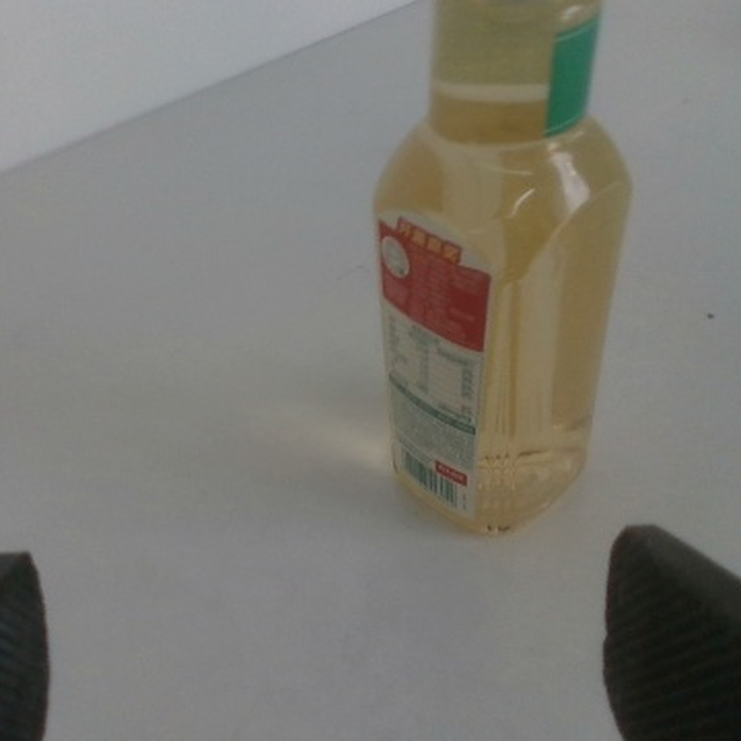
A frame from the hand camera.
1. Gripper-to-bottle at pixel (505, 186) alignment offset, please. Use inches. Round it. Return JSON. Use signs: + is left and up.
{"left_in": -2, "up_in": 1}
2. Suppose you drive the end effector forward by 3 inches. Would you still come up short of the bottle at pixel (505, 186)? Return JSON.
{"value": true}
